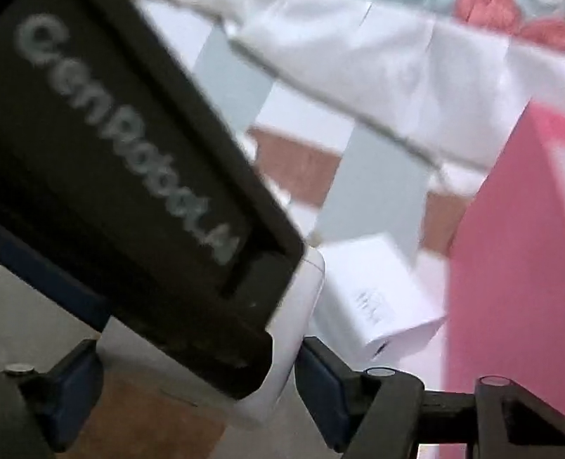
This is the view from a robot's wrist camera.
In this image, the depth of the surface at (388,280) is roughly 9.7in.
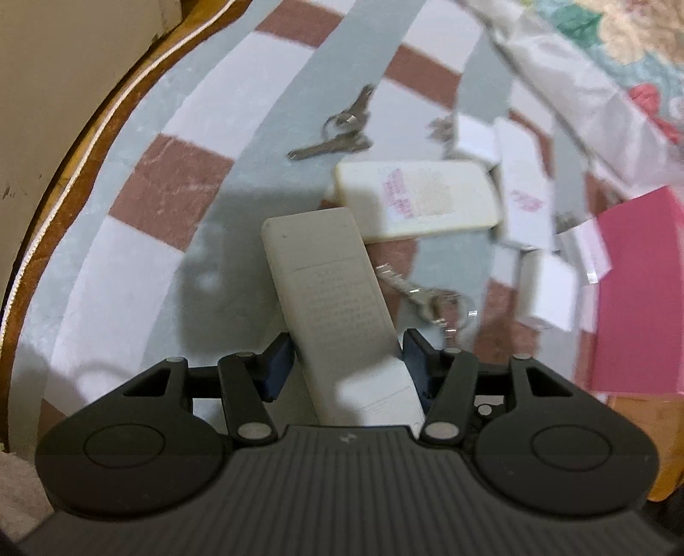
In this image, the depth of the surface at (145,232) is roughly 6.6in.
